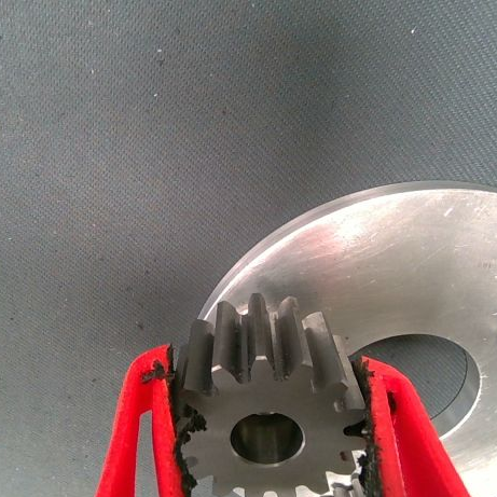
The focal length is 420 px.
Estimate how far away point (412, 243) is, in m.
0.112
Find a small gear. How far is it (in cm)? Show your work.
Position in the image: (270, 383)
Endpoints: (177, 398), (362, 398)
Apparent size = 362 − 177 = 185 px
Real size ≈ 3.6 cm
Depth = focal length × real size ÷ apparent size = 420 × 3.6 ÷ 185 = 8.2 cm
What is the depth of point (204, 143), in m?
0.106
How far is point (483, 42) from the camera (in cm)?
9.6
